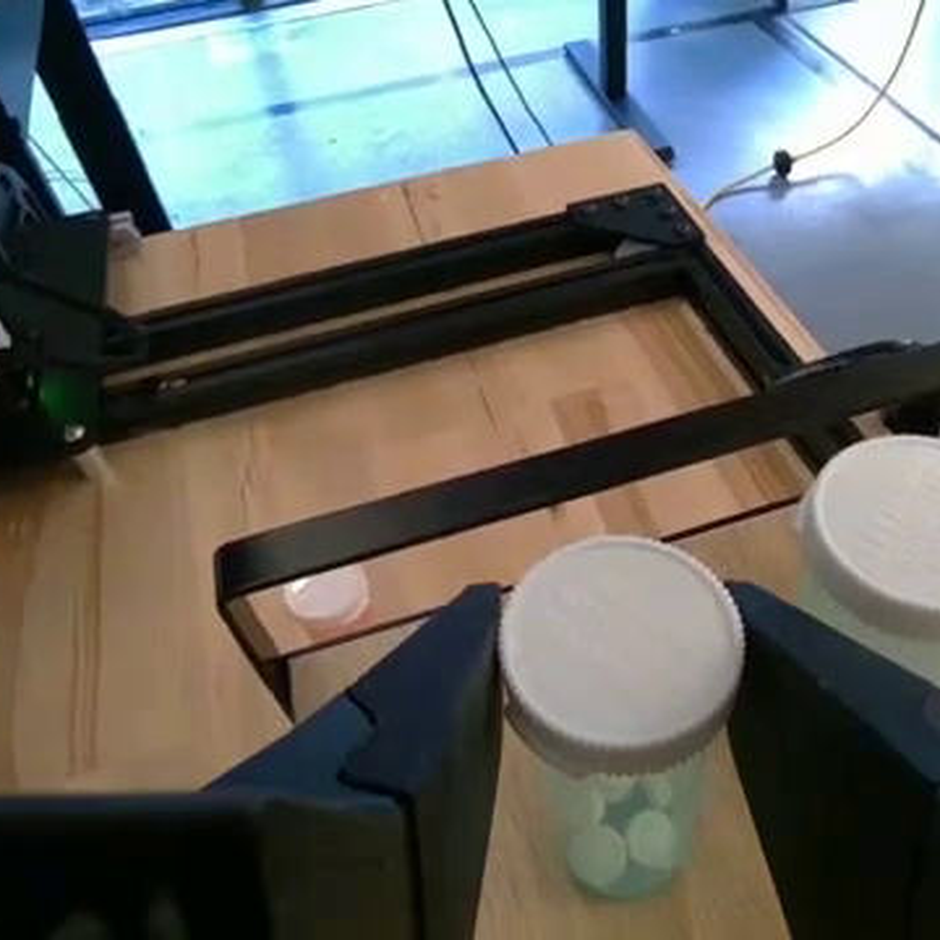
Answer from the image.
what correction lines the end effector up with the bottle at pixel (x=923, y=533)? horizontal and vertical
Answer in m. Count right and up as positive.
0.033, 0.015

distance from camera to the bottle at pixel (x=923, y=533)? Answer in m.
0.096

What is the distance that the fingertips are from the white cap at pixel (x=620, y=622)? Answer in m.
0.016

